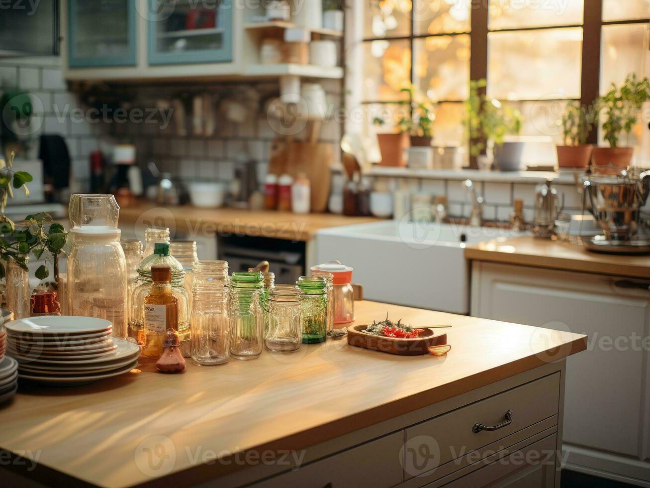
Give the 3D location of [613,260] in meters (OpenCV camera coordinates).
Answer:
(1.02, 0.06, 2.81)

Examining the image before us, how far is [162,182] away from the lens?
4695 millimetres

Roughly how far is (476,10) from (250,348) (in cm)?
272

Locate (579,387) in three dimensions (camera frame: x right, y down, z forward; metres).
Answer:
(0.93, 0.52, 2.92)

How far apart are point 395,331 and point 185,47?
2.98 m

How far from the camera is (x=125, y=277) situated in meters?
1.70

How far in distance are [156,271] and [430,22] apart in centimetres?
286

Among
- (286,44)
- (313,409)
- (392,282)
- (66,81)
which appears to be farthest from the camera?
(66,81)

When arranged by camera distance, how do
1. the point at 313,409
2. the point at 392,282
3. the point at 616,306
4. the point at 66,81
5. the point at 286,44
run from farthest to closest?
the point at 66,81 > the point at 286,44 > the point at 392,282 > the point at 616,306 > the point at 313,409

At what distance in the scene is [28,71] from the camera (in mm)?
4622

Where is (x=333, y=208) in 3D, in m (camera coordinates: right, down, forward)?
(0.05, -0.19, 4.30)

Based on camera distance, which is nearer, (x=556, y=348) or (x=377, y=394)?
(x=377, y=394)

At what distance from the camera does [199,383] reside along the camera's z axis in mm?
1481

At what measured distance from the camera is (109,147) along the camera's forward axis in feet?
16.9

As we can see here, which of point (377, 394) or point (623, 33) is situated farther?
point (623, 33)

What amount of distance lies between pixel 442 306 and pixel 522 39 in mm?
1415

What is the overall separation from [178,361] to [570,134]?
2.49 metres

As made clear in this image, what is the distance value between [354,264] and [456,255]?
1.70 feet

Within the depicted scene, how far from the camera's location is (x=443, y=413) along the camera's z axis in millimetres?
1557

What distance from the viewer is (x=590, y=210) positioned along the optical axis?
3145mm

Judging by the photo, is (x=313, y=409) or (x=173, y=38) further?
(x=173, y=38)

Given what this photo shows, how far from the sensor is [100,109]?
506 cm

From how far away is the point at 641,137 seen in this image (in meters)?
3.45
